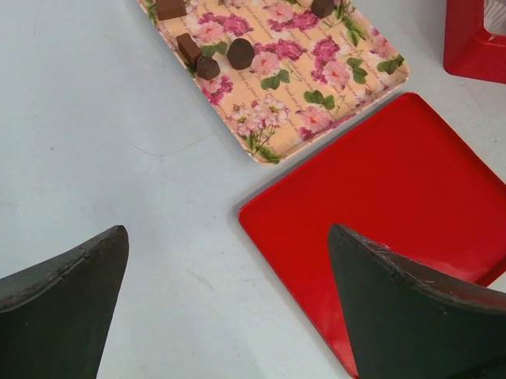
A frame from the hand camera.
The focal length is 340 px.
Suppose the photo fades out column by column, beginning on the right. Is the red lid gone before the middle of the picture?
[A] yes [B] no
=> [A]
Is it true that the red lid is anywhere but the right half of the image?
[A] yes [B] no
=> [B]
